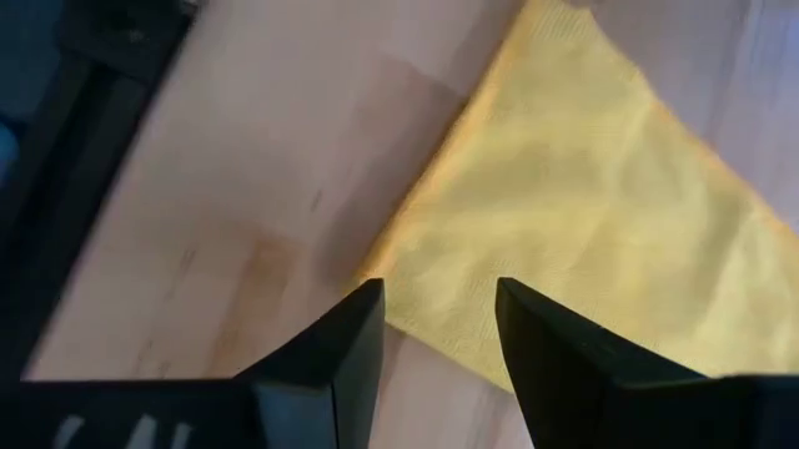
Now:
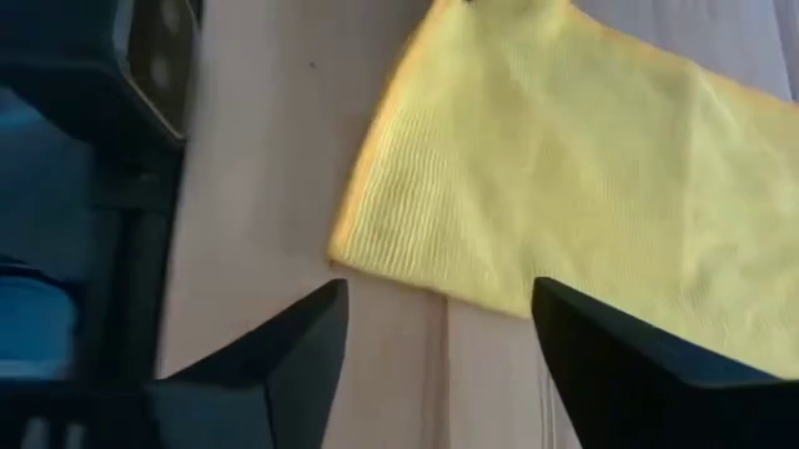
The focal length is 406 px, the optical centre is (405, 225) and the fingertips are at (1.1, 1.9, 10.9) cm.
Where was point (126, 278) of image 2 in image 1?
[80, 140]
